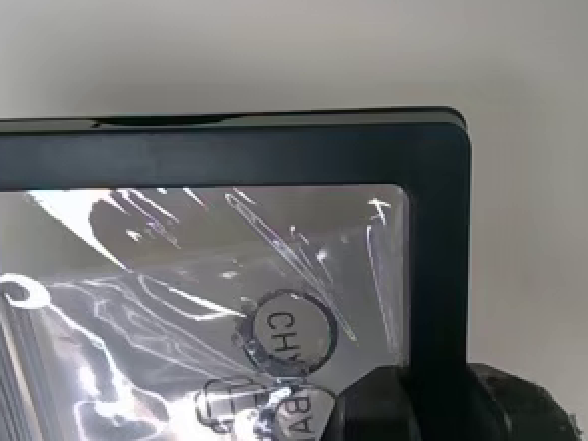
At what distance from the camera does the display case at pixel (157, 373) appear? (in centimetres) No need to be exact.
10 centimeters
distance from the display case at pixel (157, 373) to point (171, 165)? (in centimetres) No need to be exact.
3 centimeters
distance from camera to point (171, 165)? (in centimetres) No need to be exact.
9 centimeters
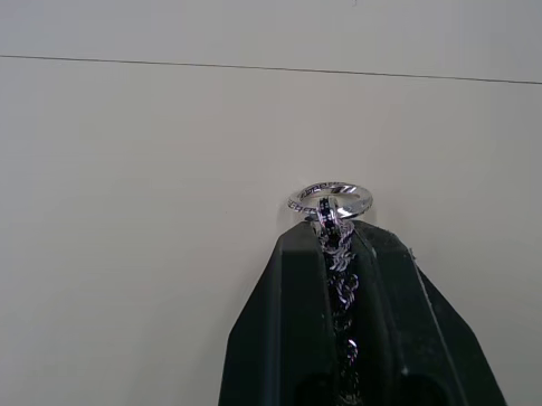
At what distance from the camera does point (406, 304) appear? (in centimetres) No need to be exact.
6 centimeters
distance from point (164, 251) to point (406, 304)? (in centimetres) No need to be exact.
6 centimeters
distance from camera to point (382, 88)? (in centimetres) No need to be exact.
13 centimeters
